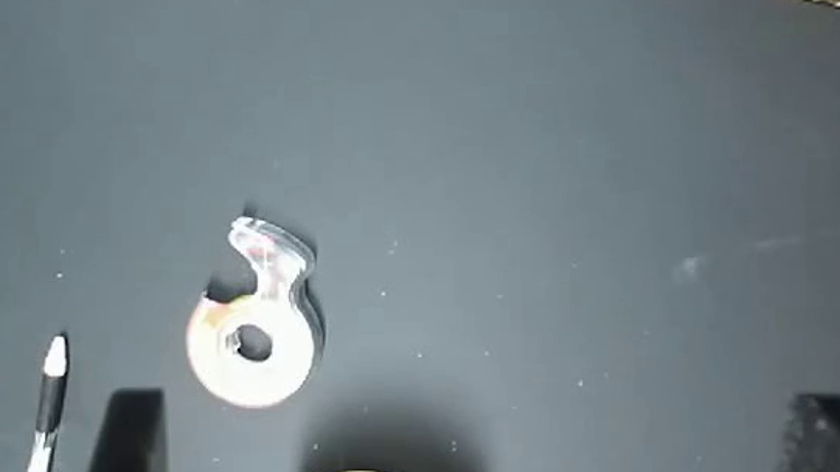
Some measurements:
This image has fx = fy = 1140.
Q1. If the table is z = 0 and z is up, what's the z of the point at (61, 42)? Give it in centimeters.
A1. Around 0.0cm

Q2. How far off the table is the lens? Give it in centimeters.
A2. Around 52.4cm

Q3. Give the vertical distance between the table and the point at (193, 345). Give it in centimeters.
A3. Around 1.6cm

